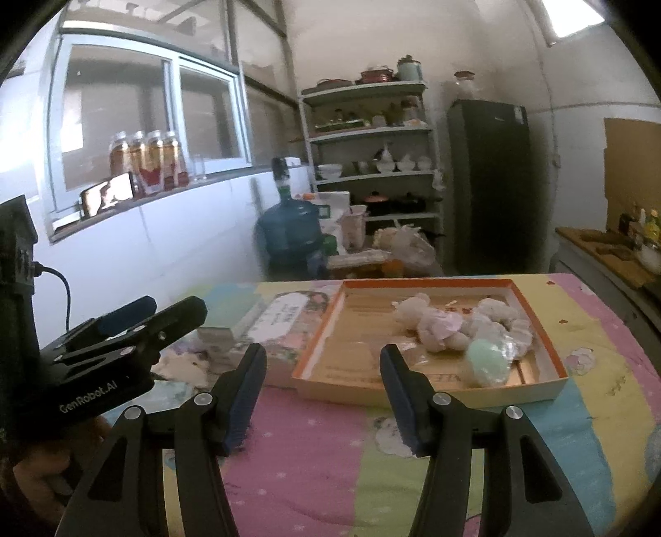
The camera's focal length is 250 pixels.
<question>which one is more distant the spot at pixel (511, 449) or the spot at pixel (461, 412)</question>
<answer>The spot at pixel (461, 412)</answer>
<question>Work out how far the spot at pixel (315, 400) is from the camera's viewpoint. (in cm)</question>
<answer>25.3 centimetres</answer>
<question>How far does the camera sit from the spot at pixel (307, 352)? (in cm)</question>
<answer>28.4 centimetres</answer>
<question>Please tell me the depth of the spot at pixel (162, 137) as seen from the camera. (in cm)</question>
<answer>51.8 centimetres</answer>
